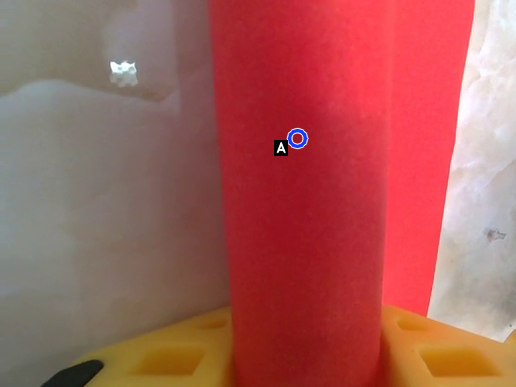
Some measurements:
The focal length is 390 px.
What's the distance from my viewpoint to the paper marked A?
Approx. 0.055 metres.
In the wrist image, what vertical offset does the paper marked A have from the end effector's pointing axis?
Up: 0.053 metres.
